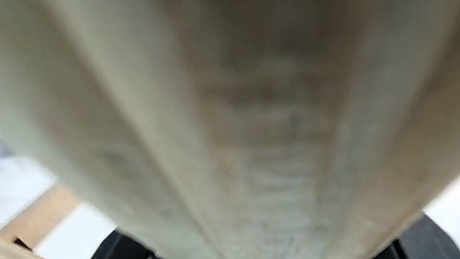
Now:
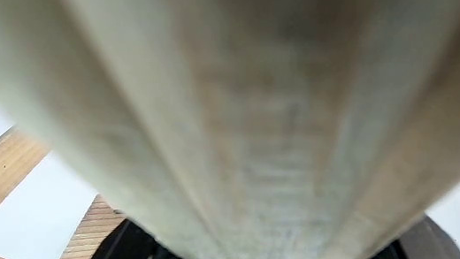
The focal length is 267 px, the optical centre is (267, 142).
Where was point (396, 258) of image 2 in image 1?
on the gripper
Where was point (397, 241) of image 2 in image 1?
on the gripper
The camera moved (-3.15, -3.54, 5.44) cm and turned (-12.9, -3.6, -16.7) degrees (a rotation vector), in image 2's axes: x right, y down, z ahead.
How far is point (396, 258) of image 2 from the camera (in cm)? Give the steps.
Same point in image 1: it moves with the camera, so can't triangulate
Depth by eye ≈ 5.5 cm
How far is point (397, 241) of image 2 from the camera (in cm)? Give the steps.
Same point in image 1: it moves with the camera, so can't triangulate
Depth by eye ≈ 5.7 cm
